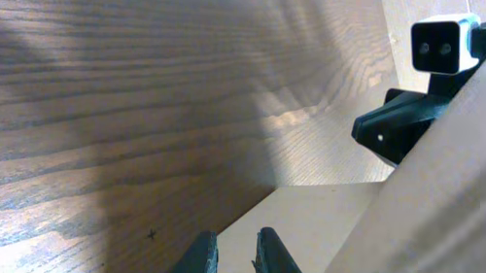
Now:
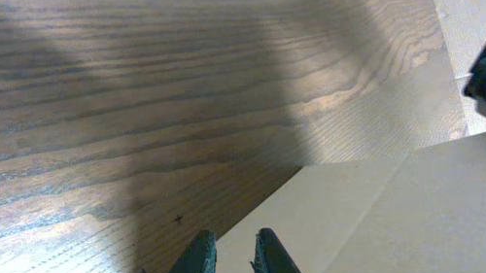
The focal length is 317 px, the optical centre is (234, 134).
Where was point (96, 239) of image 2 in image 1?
[62, 259]
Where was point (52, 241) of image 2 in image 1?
[10, 263]
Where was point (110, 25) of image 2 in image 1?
[87, 23]
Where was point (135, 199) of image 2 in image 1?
[106, 214]
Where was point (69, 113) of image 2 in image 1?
[37, 117]
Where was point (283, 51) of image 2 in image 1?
[258, 64]
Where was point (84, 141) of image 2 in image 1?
[52, 149]
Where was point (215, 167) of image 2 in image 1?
[190, 180]
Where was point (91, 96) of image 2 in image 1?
[63, 99]
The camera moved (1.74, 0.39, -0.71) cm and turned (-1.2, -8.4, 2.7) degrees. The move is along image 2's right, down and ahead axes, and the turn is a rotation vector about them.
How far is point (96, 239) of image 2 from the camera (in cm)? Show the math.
Same point in image 1: (62, 259)
Lens distortion: small
Corrected for the turn = (62, 259) rotated by (1.2, 8.4, -2.7) degrees = (124, 250)
Shift in x = 124 - 96 = 28 px
Pixels from centre = 124 - 234 = -110 px
Depth = (focal length * move right - pixels from centre * move ahead) / shift = (317 * 1.74 - (-110) * (-0.71)) / 28 = (551.58 - 78.1) / 28 = 473.48 / 28 = 16.9 cm
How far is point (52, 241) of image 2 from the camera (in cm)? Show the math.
Same point in image 1: (10, 263)
Lens distortion: small
Corrected for the turn = (10, 263) rotated by (1.2, 8.4, -2.7) degrees = (80, 253)
Shift in x = 80 - 52 = 28 px
Pixels from centre = 80 - 234 = -154 px
Depth = (focal length * move right - pixels from centre * move ahead) / shift = (317 * 1.74 - (-154) * (-0.71)) / 28 = (551.58 - 109.34) / 28 = 442.24 / 28 = 15.8 cm
